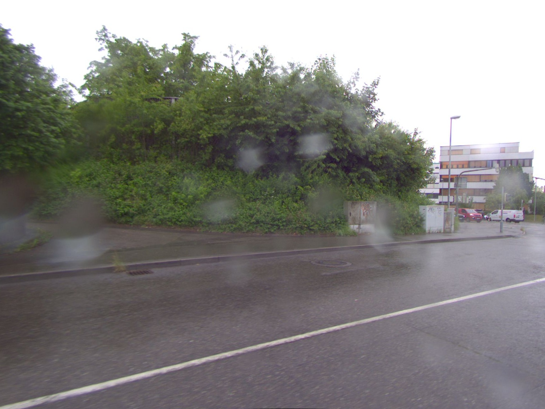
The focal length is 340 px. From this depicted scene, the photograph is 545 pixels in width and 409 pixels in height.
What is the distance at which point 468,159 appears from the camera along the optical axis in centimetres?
7761

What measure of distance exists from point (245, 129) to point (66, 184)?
792 cm

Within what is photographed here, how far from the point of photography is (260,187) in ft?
52.8

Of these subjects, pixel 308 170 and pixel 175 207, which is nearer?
pixel 175 207

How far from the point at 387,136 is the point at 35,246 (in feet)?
63.6

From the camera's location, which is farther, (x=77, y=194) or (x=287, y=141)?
(x=287, y=141)

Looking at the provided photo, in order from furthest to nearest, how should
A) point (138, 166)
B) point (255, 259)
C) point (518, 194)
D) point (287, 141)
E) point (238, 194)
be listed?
point (518, 194)
point (287, 141)
point (138, 166)
point (238, 194)
point (255, 259)

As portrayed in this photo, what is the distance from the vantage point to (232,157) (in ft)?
59.1

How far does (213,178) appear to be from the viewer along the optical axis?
16.2m

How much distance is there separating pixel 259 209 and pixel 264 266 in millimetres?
2402

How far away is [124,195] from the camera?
14993 millimetres

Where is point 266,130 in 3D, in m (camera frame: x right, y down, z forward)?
(-0.27, -3.46, 16.47)

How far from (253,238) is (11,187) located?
26.7 ft

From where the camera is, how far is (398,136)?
21932mm

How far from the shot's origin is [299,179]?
1687 centimetres

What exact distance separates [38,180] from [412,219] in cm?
1880

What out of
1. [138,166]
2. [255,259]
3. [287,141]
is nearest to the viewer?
[255,259]

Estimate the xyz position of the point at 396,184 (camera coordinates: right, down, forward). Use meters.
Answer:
(8.82, -1.37, 23.33)

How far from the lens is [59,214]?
14614 millimetres

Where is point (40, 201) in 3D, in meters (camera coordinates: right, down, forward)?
(-9.73, -0.13, 14.63)

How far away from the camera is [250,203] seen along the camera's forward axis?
14.9m

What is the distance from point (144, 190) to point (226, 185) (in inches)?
138

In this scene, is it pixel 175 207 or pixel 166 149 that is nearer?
pixel 175 207
